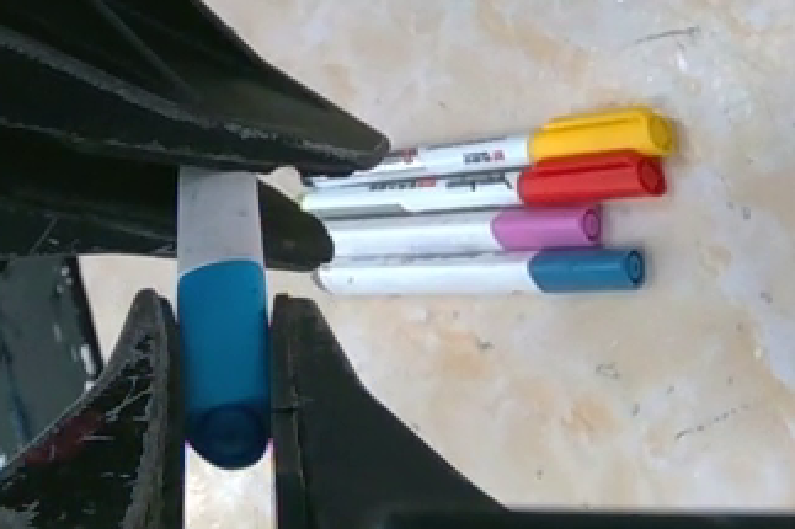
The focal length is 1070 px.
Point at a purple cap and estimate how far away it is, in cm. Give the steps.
Pixel: (527, 230)
Opposite edges: (491, 230), (601, 226)
Size in pixels = sqrt((601 - 491)^2 + (230 - 226)^2) = 110 px
Real size: about 3.2 cm
Depth = focal length * real size / size in pixels = 1070 * 3.2 / 110 = 31.1 cm
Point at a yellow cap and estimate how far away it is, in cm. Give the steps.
Pixel: (636, 131)
Opposite edges: (532, 136), (672, 130)
Size in pixels = sqrt((672 - 532)^2 + (136 - 130)^2) = 140 px
Real size: about 4.0 cm
Depth = focal length * real size / size in pixels = 1070 * 4.0 / 140 = 30.6 cm
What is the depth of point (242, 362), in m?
0.129
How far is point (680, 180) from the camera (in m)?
0.288
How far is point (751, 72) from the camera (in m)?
0.278
